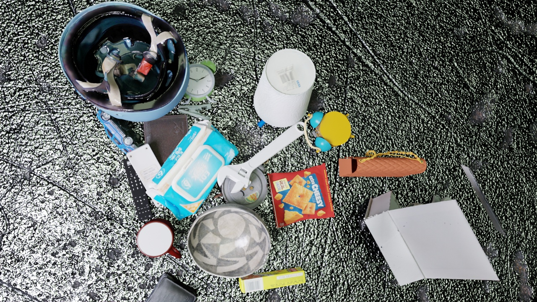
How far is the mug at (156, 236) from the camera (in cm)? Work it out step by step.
Edges: (139, 230), (181, 257)
Actual size ≈ 10.6 cm
Size in pixels = √((181 − 139)² + (257 − 230)²) = 50 px
Focal length ≈ 380 px
Distance = focal length × actual size / size in pixels = 380 × 10.6 / 50 = 80.6 cm
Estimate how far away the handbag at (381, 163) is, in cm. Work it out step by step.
Edges: (338, 163), (426, 163)
Actual size ≈ 21.2 cm
Size in pixels = 426 − 338 = 88 px
Distance = focal length × actual size / size in pixels = 380 × 21.2 / 88 = 91.5 cm
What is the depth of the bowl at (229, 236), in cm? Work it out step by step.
Edges: (187, 240), (270, 240)
Actual size ≈ 18.3 cm
Size in pixels = 270 − 187 = 83 px
Distance = focal length × actual size / size in pixels = 380 × 18.3 / 83 = 83.8 cm
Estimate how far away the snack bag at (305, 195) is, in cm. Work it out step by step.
Edges: (271, 200), (329, 189)
Actual size ≈ 13.9 cm
Size in pixels = √((329 − 271)² + (200 − 189)²) = 59 px
Distance = focal length × actual size / size in pixels = 380 × 13.9 / 59 = 89.5 cm
